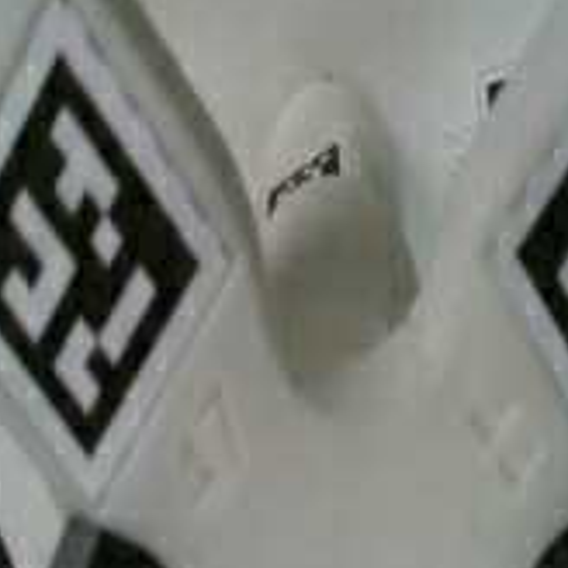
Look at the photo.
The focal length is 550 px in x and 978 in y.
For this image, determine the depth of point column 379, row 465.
Close to 6.8 cm.
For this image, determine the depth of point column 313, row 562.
Close to 7.1 cm.
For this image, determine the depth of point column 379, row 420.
Close to 6.7 cm.
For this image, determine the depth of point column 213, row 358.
Close to 6.6 cm.
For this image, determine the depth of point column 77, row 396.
Close to 6.7 cm.
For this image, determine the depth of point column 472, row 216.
Close to 6.3 cm.
